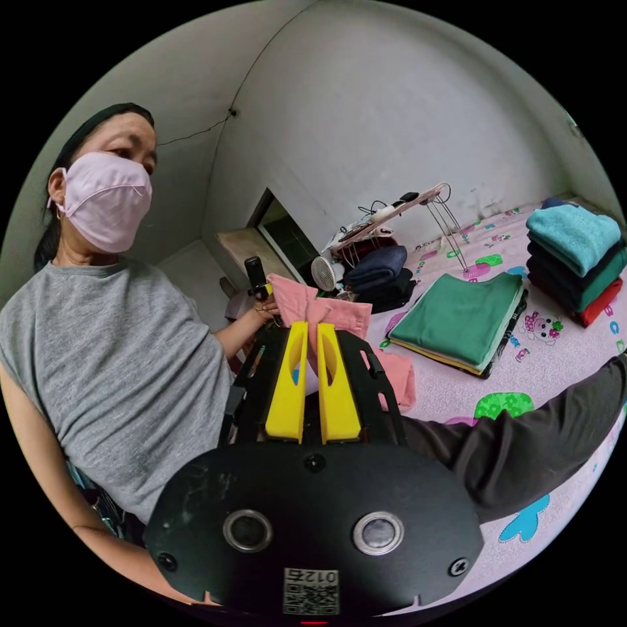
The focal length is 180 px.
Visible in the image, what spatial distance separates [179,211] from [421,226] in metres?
4.361

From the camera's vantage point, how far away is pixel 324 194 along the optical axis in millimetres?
1840

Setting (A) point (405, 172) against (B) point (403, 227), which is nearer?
(A) point (405, 172)

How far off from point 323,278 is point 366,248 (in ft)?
1.642

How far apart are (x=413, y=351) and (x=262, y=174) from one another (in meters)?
2.803

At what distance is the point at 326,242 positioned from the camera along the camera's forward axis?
227.2cm

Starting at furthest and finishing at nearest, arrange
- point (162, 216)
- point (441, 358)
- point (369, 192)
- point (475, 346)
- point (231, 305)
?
point (231, 305)
point (162, 216)
point (369, 192)
point (441, 358)
point (475, 346)

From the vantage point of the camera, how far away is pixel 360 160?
135.5 centimetres

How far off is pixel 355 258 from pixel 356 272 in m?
0.561

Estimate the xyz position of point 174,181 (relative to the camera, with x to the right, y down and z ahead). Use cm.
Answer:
(-236.8, -238.3, 207.9)

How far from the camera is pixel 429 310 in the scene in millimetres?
620

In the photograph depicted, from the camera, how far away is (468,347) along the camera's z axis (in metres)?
0.393

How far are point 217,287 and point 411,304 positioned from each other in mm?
5002

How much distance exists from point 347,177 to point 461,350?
1933 mm

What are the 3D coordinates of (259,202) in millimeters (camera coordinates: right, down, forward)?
(-811, -1828, 2464)

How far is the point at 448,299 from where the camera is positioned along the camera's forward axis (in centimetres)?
60.7

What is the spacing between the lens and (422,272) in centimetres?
109.4

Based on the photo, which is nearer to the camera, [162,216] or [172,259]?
[162,216]

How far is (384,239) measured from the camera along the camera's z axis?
1.579m

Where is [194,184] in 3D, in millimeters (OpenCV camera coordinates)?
(-2251, -2598, 2536)

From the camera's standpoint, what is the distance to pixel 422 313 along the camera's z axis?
2.095 feet

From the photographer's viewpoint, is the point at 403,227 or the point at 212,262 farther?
the point at 212,262

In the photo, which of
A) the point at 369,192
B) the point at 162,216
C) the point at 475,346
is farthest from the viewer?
the point at 162,216
